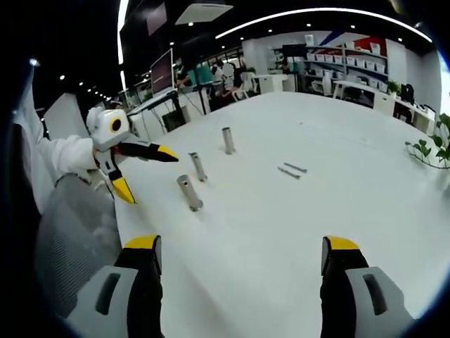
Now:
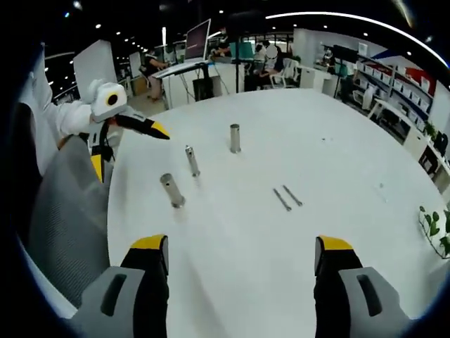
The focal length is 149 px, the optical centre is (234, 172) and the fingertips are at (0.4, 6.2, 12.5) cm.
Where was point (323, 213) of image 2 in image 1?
[326, 172]
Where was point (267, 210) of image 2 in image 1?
[280, 184]
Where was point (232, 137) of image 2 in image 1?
[225, 140]
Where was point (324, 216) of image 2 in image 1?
[328, 174]
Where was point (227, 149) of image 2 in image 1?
[223, 153]
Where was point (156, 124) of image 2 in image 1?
[162, 148]
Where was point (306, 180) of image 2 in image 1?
[301, 154]
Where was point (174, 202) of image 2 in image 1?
[192, 206]
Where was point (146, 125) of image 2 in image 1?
[152, 150]
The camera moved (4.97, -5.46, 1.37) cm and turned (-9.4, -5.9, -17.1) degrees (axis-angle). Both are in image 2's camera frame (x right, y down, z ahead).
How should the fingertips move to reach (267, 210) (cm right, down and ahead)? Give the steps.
Match in image 1: (280, 184)
Lens distortion: small
With the camera's turn undone = (280, 184) rotated by (9.4, 5.9, 17.1) degrees = (295, 176)
Shift in y = 176 - 210 = -34 px
Pixels from centre = 176 - 172 = 4 px
Depth = (focal length * move down - pixels from centre * move ahead) / shift = (149 * (-5.46) - 4 * 1.37) / (-34) = (-813.54 - 5.48) / (-34) = -819.02 / (-34) = 24.1 cm
Right of the camera ≈ 5.6 cm
Down from the camera ≈ 6.5 cm
From the fingertips = (right, down, depth) - fingertips = (5.6, 6.5, 24.1) - (0.4, 6.2, 12.5) = (5.2, 0.3, 11.6) cm
Between the fingers? no
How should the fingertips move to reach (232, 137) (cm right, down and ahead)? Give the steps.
Match in image 1: (225, 140)
Lens distortion: small
With the camera's turn undone = (225, 140) rotated by (9.4, 5.9, 17.1) degrees = (254, 114)
Shift in y = 114 - 137 = -23 px
Pixels from centre = 114 - 172 = -58 px
Depth = (focal length * move down - pixels from centre * move ahead) / shift = (149 * (-5.46) - (-58) * 1.37) / (-23) = (-813.54 - (-79.46)) / (-23) = -734.08 / (-23) = 31.9 cm
Right of the camera = (x - centre x) * depth / focal length = (232 - 234) * 31.9 / 149 = -0.4 cm
Down from the camera = (y - centre y) * depth / focal length = (137 - 172) * 31.9 / 149 = -7.5 cm
From the fingertips = (right, down, depth) - fingertips = (-0.4, -7.5, 31.9) - (0.4, 6.2, 12.5) = (-0.8, -13.7, 19.4) cm
Between the fingers? no
